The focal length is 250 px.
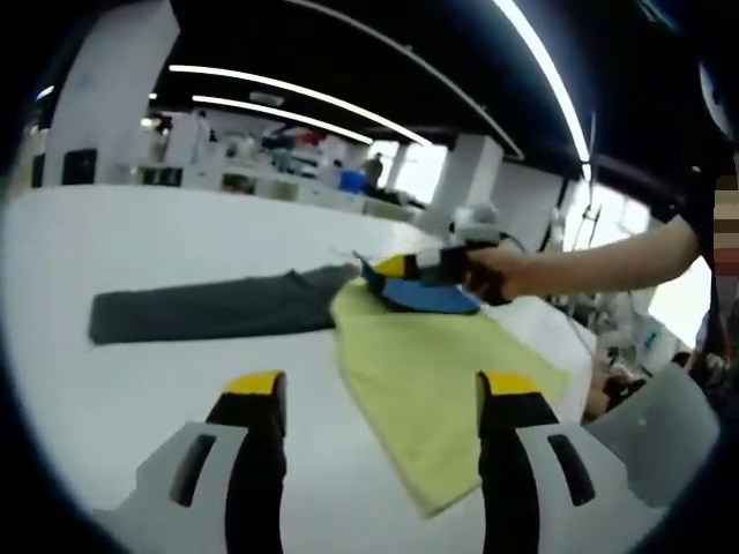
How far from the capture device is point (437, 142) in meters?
5.08

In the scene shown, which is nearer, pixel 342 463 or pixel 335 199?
pixel 342 463

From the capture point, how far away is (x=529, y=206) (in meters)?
4.16

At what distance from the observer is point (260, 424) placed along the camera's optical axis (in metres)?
0.06

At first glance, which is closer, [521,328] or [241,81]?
[521,328]

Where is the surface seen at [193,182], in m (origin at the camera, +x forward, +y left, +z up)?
(1.558, 1.599, 0.756)

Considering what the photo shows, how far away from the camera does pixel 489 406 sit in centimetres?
7.8

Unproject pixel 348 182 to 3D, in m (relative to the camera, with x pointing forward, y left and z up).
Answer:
(2.730, 0.369, 1.028)

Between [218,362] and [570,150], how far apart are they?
4939 mm

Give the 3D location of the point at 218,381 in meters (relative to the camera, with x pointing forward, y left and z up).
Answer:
(0.160, 0.137, -0.094)

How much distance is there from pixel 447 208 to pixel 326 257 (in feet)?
14.33

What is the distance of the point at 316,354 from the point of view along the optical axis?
242 millimetres

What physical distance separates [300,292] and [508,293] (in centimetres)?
29.4

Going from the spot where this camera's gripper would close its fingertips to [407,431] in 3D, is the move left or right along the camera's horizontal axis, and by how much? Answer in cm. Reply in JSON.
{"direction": "right", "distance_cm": 2.6}

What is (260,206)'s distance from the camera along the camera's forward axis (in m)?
0.80

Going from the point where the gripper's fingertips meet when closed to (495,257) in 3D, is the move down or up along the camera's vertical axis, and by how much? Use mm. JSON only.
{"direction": "up", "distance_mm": 68}

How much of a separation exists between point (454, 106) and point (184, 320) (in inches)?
192.27

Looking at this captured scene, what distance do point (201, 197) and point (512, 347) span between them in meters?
1.00

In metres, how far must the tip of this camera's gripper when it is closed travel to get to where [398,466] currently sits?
0.10

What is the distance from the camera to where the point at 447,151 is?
4.83 metres

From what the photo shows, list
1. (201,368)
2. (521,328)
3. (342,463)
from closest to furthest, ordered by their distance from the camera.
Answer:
(342,463)
(201,368)
(521,328)

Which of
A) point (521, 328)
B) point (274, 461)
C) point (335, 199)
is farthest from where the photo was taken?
point (335, 199)

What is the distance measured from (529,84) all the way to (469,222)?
11.072ft

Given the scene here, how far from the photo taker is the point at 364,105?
451.7 cm

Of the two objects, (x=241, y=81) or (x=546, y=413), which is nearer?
(x=546, y=413)

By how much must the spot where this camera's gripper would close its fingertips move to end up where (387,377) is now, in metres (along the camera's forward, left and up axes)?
(0.116, -0.011, -0.062)

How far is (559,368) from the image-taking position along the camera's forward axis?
343 mm
